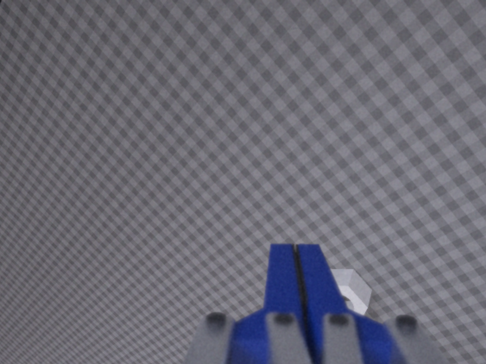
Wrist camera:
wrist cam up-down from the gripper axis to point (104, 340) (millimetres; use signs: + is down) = 229
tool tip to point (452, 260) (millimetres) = 170
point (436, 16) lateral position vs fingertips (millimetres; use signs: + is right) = 77
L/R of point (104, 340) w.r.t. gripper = left
